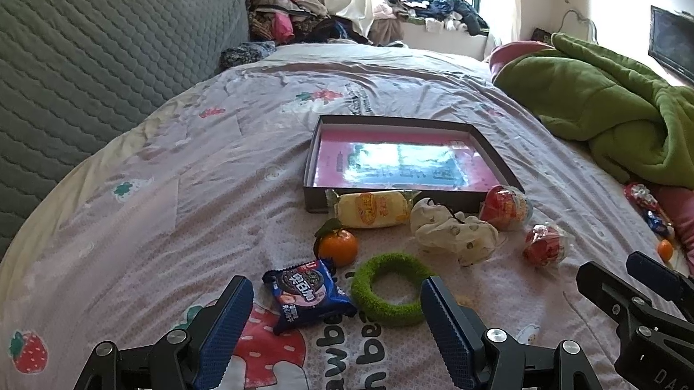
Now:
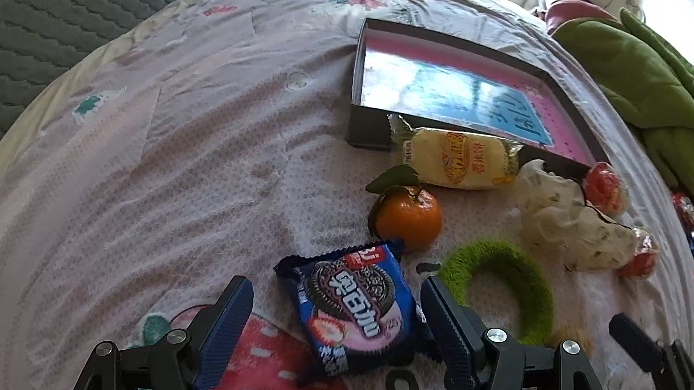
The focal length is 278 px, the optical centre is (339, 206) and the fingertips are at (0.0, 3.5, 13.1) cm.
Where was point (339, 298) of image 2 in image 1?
[294, 285]
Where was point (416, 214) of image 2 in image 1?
[338, 243]
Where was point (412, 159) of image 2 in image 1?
[339, 214]
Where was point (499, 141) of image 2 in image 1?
[398, 193]
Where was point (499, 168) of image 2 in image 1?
[399, 209]
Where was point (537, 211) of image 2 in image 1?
[417, 230]
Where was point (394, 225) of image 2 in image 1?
[327, 251]
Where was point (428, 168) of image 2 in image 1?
[350, 218]
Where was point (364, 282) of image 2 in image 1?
[307, 277]
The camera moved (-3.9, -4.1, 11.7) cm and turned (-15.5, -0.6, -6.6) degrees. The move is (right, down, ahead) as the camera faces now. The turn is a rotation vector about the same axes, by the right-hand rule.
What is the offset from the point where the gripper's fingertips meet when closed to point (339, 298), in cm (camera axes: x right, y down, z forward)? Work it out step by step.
Match in image 1: (294, 285)
Lens distortion: small
Corrected for the turn = (294, 285) rotated by (15.5, 0.6, 6.6) degrees = (294, 203)
Disparity in y = 203 - 298 = -95 px
Pixels from centre = 203 - 206 = -3 px
Depth = (focal length · move down - pixels from centre · move ahead) / disparity = (278 · (-4.1) - (-3) · 11.7) / (-95) = (-1139.8 - (-35.1)) / (-95) = -1104.7 / (-95) = 11.6 cm
Right of the camera ≈ 0.0 cm
Down from the camera ≈ 4.0 cm
From the fingertips = (right, down, depth) - fingertips = (0.0, 4.0, 11.6) - (0.0, 3.5, 13.1) = (0.0, 0.5, -1.5) cm
Would the fingertips close on that exact spot? yes
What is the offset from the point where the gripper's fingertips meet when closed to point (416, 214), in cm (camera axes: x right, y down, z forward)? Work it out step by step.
Match in image 1: (338, 243)
Lens distortion: small
Corrected for the turn = (338, 243) rotated by (15.5, 0.6, 6.6) degrees = (341, 167)
Disparity in x = 341 - 416 = -75 px
Pixels from centre = 341 - 339 = 2 px
Depth = (focal length · move right - pixels from centre · move ahead) / disparity = (278 · (-3.9) - 2 · 11.7) / (-75) = (-1084.2 - 23.4) / (-75) = -1107.6 / (-75) = 14.8 cm
Right of the camera = (x - centre x) · depth / focal length = (416 - 339) · 14.8 / 278 = 4.1 cm
Down from the camera = (y - centre y) · depth / focal length = (214 - 206) · 14.8 / 278 = 0.4 cm
From the fingertips = (right, down, depth) - fingertips = (4.1, 0.4, 14.8) - (0.0, 3.5, 13.1) = (4.1, -3.1, 1.7) cm
Would the fingertips close on that exact spot? no
